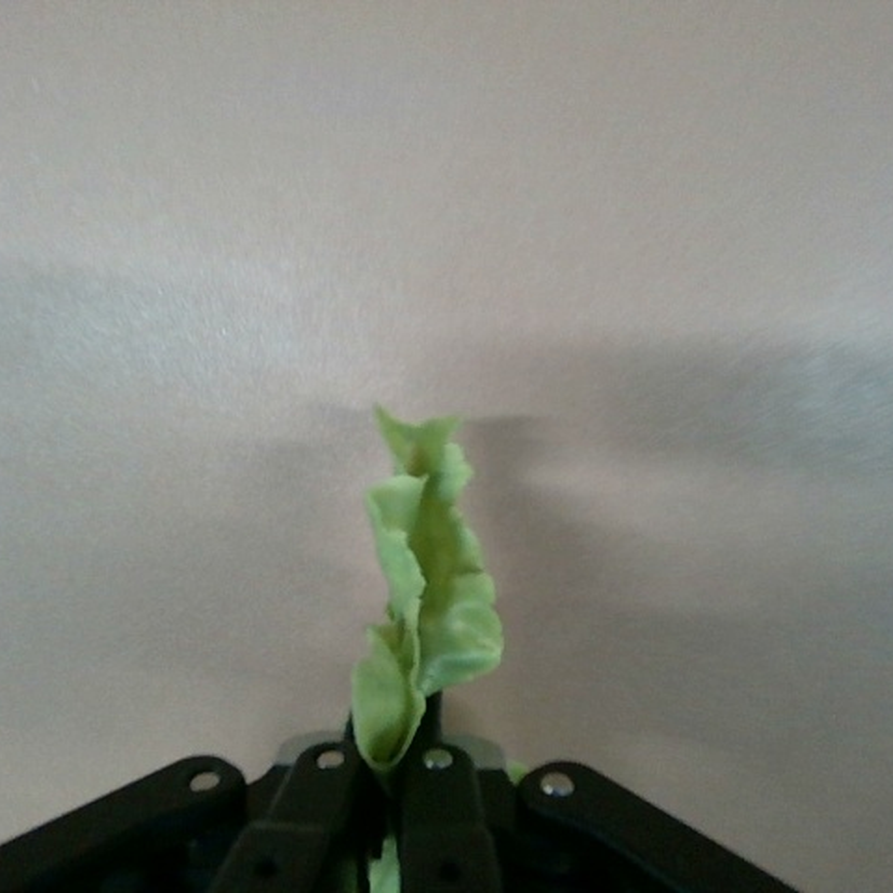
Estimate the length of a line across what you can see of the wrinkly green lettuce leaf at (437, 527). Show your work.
Actual size ≈ 5.8 cm
Opposite edges: (422, 714), (447, 417)
Apparent size = sqrt((447 - 422)^2 + (714 - 417)^2) = 298 px
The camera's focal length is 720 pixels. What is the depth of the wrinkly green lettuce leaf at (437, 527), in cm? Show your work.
Depth = focal length * actual size / apparent size = 720 * 5.8 / 298 = 14.0 cm
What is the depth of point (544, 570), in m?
0.20
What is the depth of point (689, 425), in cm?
19.5
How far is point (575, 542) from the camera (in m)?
0.20
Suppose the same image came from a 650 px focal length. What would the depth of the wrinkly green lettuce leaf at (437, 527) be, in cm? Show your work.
Depth = focal length * actual size / apparent size = 650 * 5.8 / 298 = 12.7 cm
